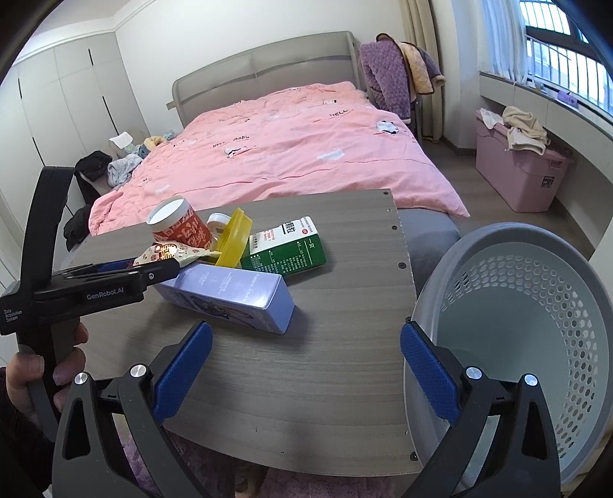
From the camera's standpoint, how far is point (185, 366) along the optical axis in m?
0.079

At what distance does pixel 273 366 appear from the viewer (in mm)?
167

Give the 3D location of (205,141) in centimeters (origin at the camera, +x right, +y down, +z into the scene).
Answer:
(-57.0, -65.3, 112.9)

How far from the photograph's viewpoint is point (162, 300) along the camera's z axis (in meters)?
0.239

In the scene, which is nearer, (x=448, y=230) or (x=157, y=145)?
(x=448, y=230)

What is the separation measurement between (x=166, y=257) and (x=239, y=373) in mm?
127

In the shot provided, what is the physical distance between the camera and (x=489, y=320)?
0.782 feet

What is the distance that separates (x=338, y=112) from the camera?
0.868 meters

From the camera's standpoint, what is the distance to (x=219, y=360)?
6.97 inches

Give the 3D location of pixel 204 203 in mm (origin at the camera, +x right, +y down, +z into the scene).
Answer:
(-264, -136, 559)

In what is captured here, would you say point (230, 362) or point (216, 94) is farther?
point (216, 94)

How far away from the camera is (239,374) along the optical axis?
166mm

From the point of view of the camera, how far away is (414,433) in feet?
0.320

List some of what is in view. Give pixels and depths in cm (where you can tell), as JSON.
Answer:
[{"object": "pink storage bin", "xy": [517, 180]}, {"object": "wrapper", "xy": [172, 253], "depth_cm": 20.2}, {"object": "grey mesh basket", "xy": [529, 314]}, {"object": "small white jar", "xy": [218, 224], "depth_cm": 26.0}]

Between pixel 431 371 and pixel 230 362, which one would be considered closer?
pixel 431 371

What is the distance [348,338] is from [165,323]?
0.191m

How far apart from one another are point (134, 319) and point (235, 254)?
0.168 metres

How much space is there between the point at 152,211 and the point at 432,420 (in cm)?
31.6
